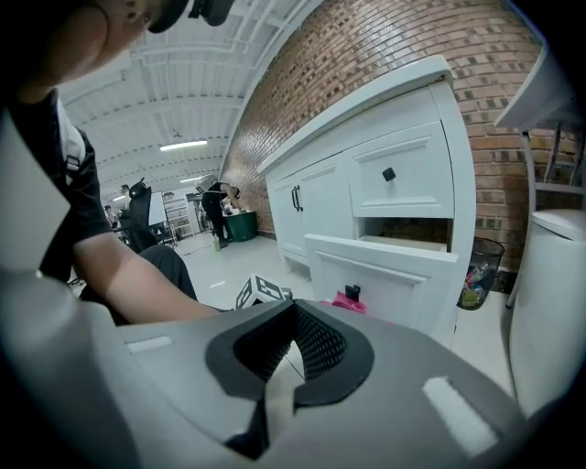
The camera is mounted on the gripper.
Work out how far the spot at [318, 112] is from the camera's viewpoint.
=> 92.5 cm
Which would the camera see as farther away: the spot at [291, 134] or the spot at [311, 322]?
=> the spot at [291, 134]
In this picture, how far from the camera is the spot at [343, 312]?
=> 8.1 cm
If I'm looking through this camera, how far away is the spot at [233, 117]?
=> 278.4 cm
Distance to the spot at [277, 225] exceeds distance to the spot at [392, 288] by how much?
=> 77.5 cm
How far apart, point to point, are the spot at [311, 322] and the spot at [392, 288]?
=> 17.8 cm
